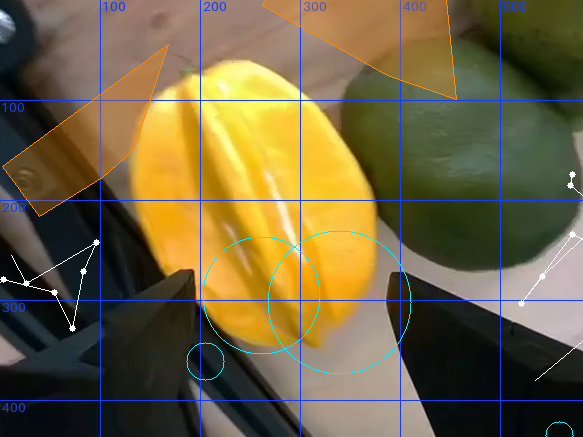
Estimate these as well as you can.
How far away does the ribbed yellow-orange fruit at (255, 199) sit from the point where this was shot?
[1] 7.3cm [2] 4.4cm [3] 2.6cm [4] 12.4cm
[4]
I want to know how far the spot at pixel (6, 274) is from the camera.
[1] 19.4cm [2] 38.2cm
[1]
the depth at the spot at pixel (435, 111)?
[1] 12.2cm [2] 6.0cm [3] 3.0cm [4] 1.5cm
[1]
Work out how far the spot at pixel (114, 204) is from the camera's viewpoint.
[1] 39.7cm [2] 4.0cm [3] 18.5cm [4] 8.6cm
[3]
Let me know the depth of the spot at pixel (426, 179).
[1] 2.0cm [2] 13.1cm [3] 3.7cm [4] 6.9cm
[2]
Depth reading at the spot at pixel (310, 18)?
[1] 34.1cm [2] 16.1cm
[2]
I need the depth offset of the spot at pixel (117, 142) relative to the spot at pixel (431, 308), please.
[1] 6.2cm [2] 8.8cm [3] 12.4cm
[2]
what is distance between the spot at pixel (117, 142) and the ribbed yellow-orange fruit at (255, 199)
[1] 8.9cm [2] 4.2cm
[1]
